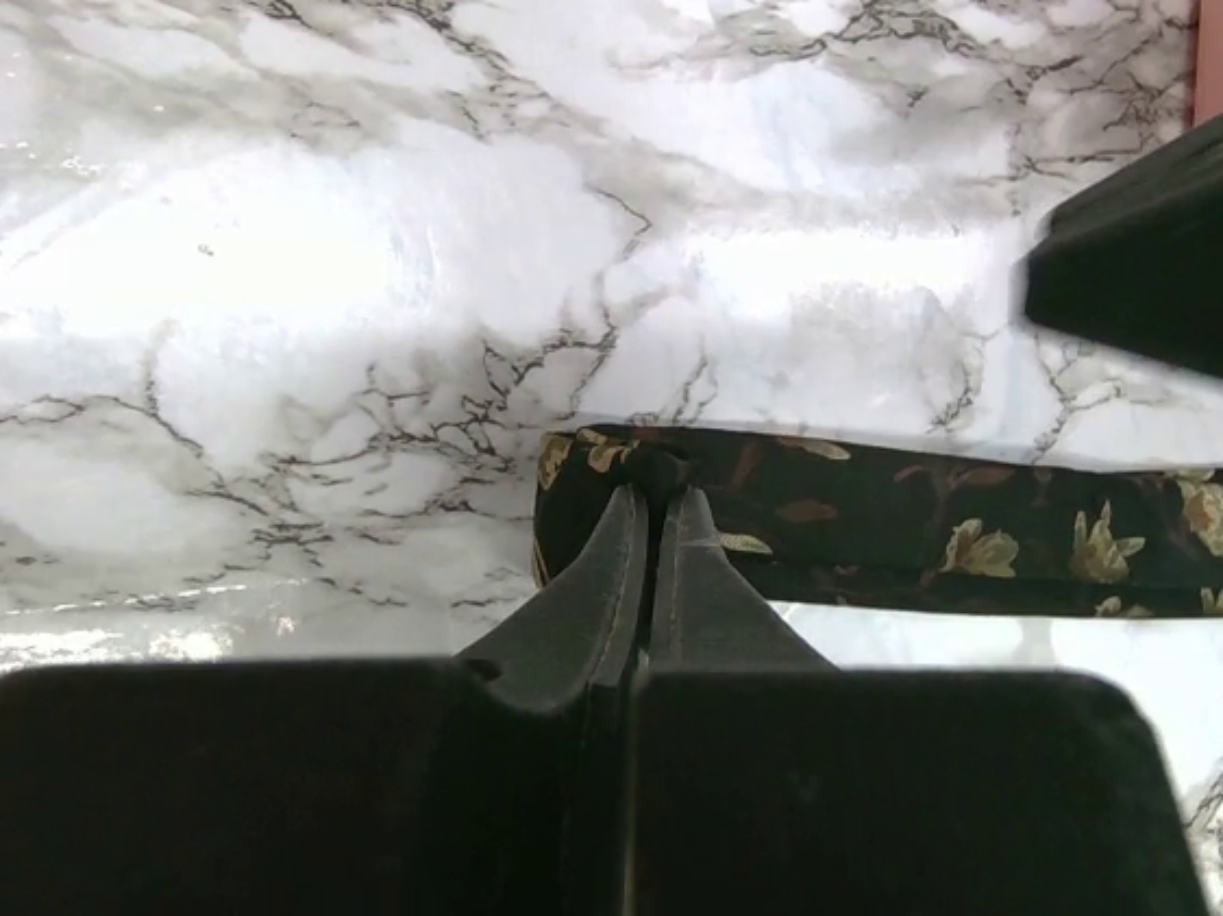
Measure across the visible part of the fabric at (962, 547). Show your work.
Real span: about 4.2 cm
Endpoints: (960, 613), (966, 460)
Span in the image = sqrt((966 - 960)^2 + (613 - 460)^2) = 153 px
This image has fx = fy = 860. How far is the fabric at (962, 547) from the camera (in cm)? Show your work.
Depth = focal length * real span / span in the image = 860 * 4.2 / 153 = 23.6 cm
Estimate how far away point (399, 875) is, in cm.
3.2
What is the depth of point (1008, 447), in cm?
24.3
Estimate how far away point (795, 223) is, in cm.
21.5
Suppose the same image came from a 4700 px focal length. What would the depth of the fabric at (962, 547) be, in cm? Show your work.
Depth = focal length * real span / span in the image = 4700 * 4.2 / 153 = 129.0 cm
